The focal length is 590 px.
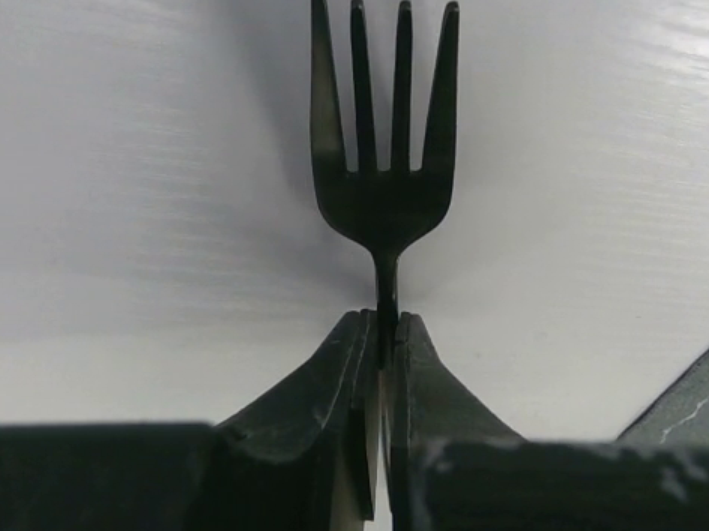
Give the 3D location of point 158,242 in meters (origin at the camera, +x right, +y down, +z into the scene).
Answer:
(-0.043, -0.005, 0.133)

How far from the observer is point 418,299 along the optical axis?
6.11 inches

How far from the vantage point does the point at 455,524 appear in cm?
3.1

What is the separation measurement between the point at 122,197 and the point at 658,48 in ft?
0.36

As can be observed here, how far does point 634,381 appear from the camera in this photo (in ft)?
0.66

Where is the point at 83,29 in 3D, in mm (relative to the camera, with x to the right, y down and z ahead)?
(-43, -38, 97)

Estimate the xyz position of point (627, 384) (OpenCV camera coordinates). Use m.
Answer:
(0.097, 0.043, 0.202)

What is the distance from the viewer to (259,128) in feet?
0.37

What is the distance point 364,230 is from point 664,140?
0.222ft

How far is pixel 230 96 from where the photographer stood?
0.11 metres

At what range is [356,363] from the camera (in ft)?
0.34

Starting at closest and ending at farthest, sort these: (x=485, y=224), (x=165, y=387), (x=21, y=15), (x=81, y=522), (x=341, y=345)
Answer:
(x=81, y=522)
(x=21, y=15)
(x=341, y=345)
(x=485, y=224)
(x=165, y=387)

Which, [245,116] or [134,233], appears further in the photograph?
[134,233]

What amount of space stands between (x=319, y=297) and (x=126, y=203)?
51mm

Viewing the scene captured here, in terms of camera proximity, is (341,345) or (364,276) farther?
(364,276)

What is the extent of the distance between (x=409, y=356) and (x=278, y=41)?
5.9 cm

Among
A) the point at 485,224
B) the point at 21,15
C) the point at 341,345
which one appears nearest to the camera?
the point at 21,15

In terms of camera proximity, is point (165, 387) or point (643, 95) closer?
point (643, 95)

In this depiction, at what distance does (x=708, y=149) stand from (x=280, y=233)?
9.7 cm

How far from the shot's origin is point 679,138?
120mm

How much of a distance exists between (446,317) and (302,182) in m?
0.06

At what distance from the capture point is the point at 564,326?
171mm

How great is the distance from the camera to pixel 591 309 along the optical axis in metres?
0.17
